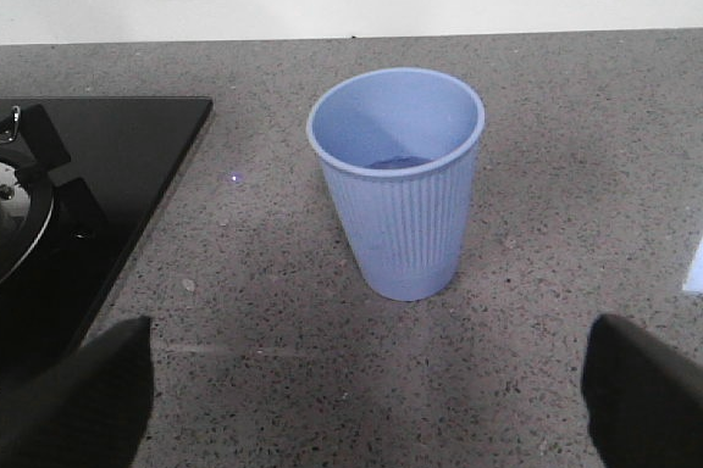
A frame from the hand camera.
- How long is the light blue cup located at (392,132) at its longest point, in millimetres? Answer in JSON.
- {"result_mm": 117}
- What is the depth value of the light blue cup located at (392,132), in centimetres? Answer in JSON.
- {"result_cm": 32.3}
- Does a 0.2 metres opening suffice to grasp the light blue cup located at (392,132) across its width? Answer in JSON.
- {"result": true}
